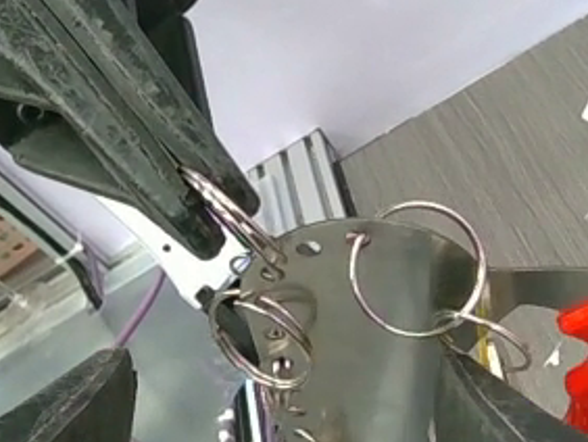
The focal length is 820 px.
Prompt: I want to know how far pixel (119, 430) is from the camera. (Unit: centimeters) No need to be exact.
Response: 13 cm, roughly.

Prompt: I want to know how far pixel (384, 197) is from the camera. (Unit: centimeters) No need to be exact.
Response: 74 cm, roughly.

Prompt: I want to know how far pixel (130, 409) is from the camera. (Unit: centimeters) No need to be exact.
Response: 14 cm, roughly.

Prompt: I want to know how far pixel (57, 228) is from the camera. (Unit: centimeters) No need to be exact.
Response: 87 cm, roughly.

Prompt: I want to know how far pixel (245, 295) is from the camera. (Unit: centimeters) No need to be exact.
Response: 15 cm, roughly.

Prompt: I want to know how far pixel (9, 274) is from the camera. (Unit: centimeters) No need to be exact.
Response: 99 cm, roughly.

